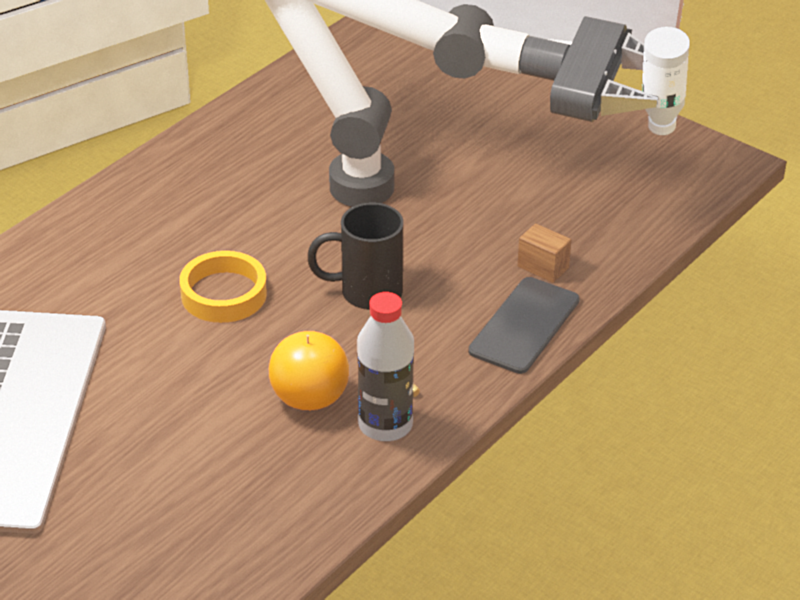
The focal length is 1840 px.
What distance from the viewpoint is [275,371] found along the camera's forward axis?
1834 mm

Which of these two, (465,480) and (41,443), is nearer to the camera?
(41,443)

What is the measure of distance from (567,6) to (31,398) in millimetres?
1366

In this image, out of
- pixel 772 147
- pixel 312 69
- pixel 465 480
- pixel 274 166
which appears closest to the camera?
pixel 312 69

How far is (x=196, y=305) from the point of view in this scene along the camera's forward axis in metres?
1.964

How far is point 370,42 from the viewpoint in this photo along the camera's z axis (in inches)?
94.24

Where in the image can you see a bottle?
(665, 76)

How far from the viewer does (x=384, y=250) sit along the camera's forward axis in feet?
6.356

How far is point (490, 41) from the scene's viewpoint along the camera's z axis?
6.575 ft

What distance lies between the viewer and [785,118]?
349.8 centimetres

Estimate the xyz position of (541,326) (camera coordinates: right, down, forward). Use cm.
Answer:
(15.0, 2.8, 195.6)

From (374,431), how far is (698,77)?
1960mm

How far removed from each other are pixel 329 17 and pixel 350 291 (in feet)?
6.141

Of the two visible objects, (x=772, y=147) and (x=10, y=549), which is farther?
(x=772, y=147)

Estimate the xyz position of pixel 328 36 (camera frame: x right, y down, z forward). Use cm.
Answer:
(-7.8, -28.9, 201.8)

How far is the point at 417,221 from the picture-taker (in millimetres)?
2106

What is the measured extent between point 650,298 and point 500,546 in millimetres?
734

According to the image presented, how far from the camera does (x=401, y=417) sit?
1.821 meters
